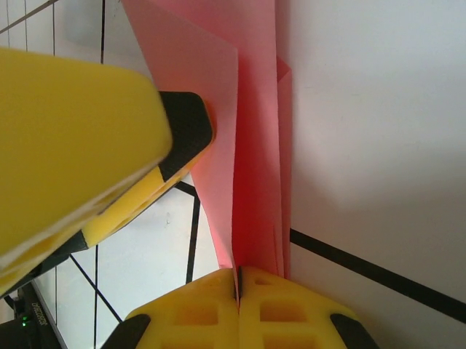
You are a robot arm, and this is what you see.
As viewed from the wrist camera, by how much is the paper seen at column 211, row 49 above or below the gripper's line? 6.8 cm up
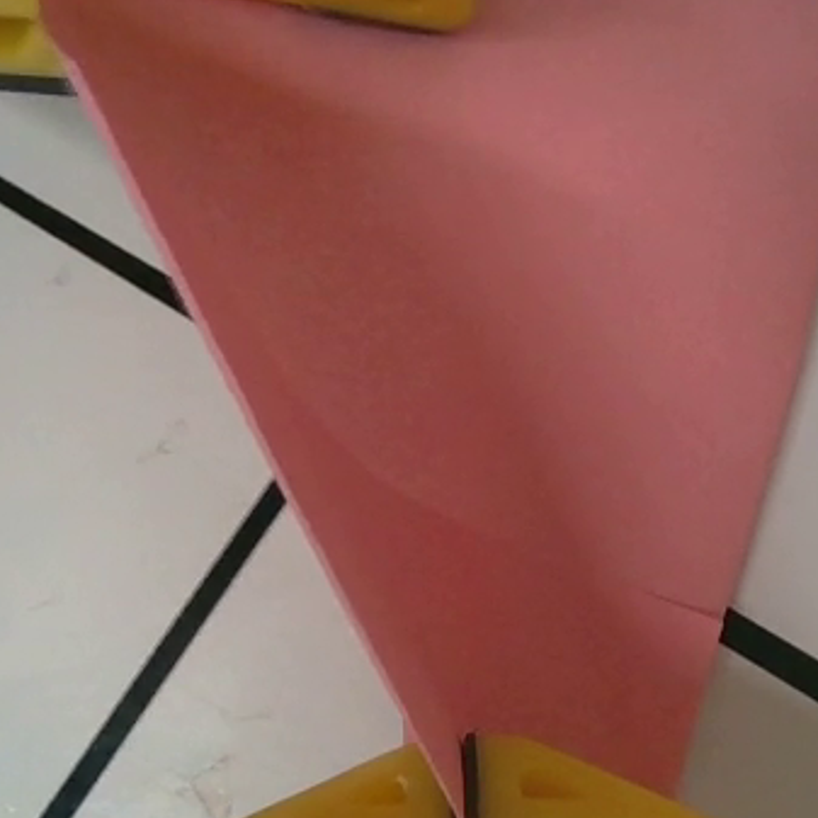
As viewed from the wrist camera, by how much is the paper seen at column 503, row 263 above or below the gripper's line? 3.9 cm up
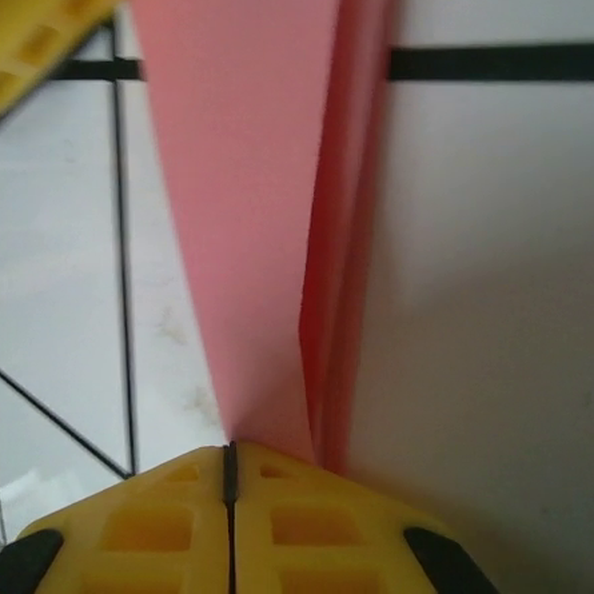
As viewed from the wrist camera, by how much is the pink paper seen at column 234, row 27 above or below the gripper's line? 7.1 cm up
